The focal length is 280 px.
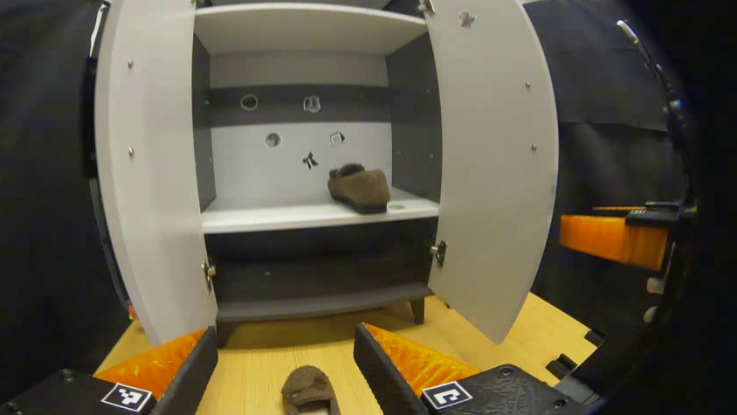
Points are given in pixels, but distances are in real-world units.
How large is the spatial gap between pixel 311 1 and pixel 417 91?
0.405m

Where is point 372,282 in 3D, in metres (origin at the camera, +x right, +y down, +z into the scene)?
(0.015, 0.196, 0.629)

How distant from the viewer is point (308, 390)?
0.353m

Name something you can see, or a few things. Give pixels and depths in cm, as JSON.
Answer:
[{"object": "wooden tabletop", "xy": [251, 413], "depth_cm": 31.7}]

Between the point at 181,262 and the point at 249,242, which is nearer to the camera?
the point at 181,262

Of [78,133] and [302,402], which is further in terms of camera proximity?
[78,133]

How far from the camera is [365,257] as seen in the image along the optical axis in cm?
76.3

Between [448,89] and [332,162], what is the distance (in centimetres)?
39.1

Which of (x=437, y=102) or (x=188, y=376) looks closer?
(x=188, y=376)

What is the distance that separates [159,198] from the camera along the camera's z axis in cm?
23.2

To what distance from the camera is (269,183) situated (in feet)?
2.278

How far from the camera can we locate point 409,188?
0.714 meters

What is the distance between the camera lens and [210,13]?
31.8cm

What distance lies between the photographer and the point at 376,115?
0.761 m

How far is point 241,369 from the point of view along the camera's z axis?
1.386 feet

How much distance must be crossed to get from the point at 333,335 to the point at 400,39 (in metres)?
0.791

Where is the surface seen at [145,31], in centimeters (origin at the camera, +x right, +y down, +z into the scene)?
(-20.2, -20.9, 15.5)

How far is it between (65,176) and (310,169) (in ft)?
2.815
